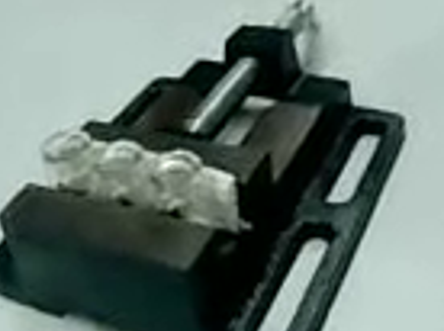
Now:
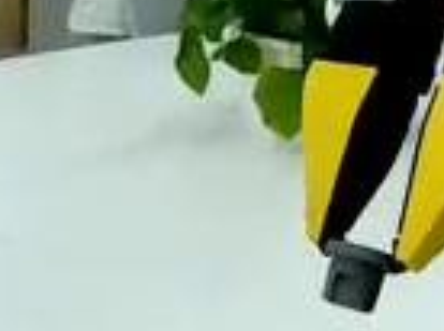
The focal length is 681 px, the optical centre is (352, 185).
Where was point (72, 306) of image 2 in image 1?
[38, 39]
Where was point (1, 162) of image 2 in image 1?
out of view
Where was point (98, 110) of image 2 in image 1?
out of view
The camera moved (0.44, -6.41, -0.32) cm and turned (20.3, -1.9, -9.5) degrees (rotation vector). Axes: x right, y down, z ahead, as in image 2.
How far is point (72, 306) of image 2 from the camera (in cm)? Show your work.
In image 1: (38, 39)
Lens distortion: too large to triangulate
Depth by eye ≈ 43.9 cm
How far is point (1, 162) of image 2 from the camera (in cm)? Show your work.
In image 1: out of view, so can't triangulate
Depth by eye ≈ 67.8 cm
